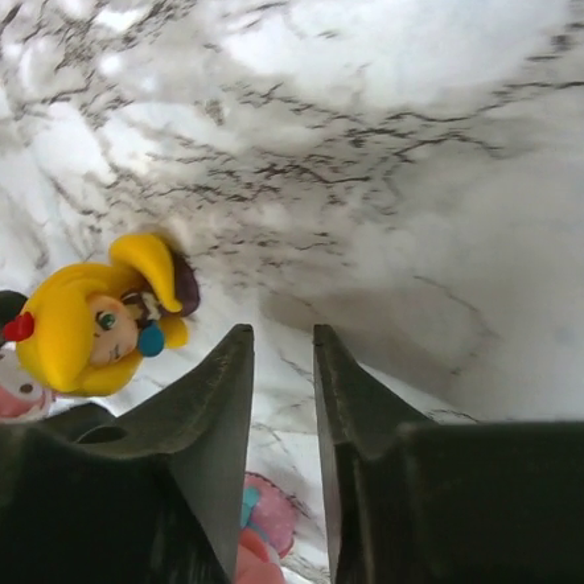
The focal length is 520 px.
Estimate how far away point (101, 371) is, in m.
0.150
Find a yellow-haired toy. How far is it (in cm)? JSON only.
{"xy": [97, 319], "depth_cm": 14.9}
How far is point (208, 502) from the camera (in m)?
0.085
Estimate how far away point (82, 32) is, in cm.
15.1
